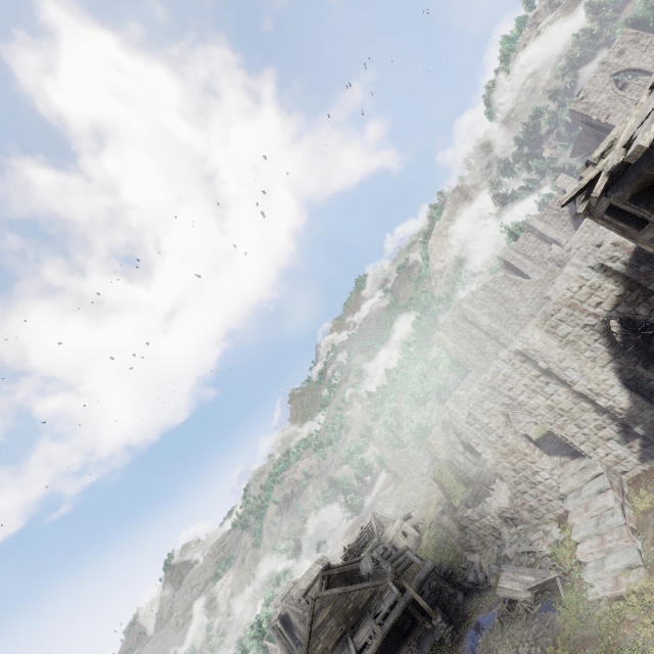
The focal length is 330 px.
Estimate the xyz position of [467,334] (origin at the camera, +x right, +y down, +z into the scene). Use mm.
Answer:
(16422, 896, 38219)

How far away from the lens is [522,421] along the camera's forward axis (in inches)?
1077

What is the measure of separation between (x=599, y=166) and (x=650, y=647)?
13.6 meters

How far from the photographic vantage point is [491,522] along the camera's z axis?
67.5 feet

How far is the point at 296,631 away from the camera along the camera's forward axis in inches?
1982

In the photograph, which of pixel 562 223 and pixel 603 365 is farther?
pixel 562 223

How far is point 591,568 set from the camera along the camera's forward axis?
13.3 metres

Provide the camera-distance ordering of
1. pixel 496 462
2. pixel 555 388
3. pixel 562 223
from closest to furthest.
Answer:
pixel 555 388 < pixel 496 462 < pixel 562 223

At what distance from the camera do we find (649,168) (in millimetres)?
6344

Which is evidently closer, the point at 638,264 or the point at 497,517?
the point at 638,264

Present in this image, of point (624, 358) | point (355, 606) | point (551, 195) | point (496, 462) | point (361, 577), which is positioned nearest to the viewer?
point (624, 358)

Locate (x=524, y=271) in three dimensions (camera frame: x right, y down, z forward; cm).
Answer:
(2379, -670, 3934)

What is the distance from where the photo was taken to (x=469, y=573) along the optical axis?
2053cm

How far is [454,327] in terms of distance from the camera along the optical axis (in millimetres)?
38969

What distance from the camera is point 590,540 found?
14.1 meters

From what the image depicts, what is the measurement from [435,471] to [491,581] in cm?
1622

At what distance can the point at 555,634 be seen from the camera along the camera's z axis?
12.9 metres

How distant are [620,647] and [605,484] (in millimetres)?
5886

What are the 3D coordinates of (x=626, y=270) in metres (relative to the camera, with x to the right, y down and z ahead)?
(11.49, -2.17, 12.53)

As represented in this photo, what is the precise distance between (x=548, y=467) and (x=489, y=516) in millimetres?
5748

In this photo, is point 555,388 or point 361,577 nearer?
point 555,388

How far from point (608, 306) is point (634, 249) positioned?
2.40 metres

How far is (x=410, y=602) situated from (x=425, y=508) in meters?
35.6
